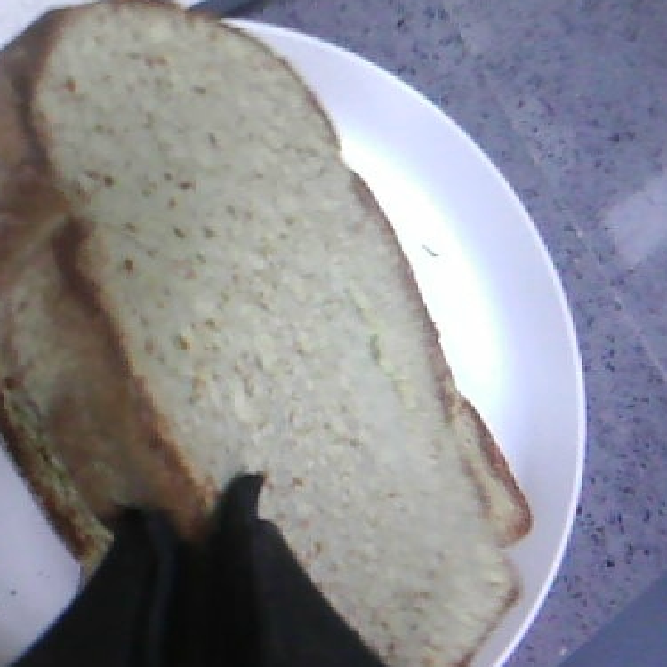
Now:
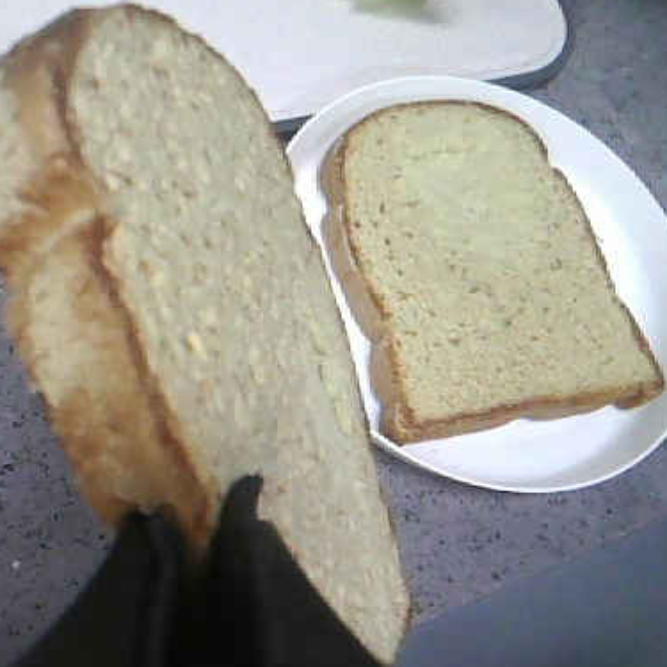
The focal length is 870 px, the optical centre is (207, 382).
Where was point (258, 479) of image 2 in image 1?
moved
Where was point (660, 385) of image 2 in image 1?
[527, 520]
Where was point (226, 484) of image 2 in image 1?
moved
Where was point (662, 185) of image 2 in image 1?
[525, 119]
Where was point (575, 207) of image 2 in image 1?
[385, 241]
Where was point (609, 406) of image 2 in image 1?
hidden
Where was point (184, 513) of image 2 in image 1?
moved
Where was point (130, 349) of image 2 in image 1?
moved
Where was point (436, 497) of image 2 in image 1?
out of view
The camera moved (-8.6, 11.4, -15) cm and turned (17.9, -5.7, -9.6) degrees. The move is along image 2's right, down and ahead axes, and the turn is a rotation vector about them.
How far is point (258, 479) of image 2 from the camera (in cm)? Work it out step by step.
In image 1: it moved, so can't triangulate
Estimated depth: about 12.6 cm
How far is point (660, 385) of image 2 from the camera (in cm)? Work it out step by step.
In image 1: (527, 520)
Lens distortion: small
With the camera's turn undone = (527, 520) rotated by (-17.9, 5.7, 9.6) degrees = (618, 908)
Parallax in y = 908 - 385 = 523 px
Pixels from centre = 908 - 382 = 526 px
Depth = (focal length * move down - pixels from centre * move ahead) / parallax = (870 * 11.4 - 526 * (-15)) / 523 = (9918 - (-7890)) / 523 = 17808 / 523 = 34.0 cm
